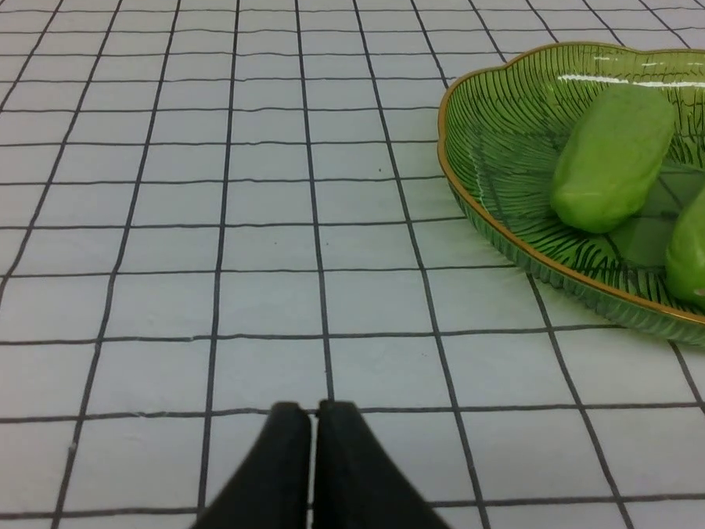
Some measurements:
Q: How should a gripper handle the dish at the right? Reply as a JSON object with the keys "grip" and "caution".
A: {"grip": "hold the rim gently and keep the dish level", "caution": "it may be breakable, and the items inside could roll out"}
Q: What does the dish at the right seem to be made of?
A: Glass or clear plastic
Q: How do the point at (432, 171) and the point at (187, 350) compare, which is closer to the camera? Answer in a sentence.
A: Between the point at (432, 171) and the point at (187, 350), the one that comes first in depth is the point at (187, 350).
Q: please estimate depth for the point at (428, 160)
Answer in a sentence.
A: Relative to the camera, the point at (428, 160) sits at a depth of 413 millimeters.
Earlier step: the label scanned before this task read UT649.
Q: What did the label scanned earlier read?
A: The label scanned earlier read UT649.
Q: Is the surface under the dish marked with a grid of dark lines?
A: Yes, it is.
Q: Depth reading at the green plate at pixel (501, 130)? Answer in a sentence.
A: The distance between the lens and the green plate at pixel (501, 130) is 416 millimeters.
Q: Along the viewing direction, how far away is the point at (513, 82)? Answer in a sentence.
A: The z-distance from the camera to the point at (513, 82) is 423 millimeters.
